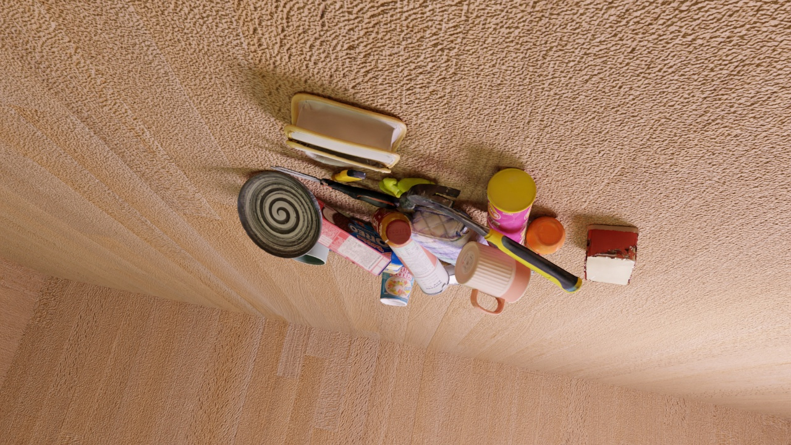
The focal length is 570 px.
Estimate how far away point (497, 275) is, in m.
0.936
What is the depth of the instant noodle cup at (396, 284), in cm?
144.9
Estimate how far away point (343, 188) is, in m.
0.978
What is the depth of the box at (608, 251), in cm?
103.7
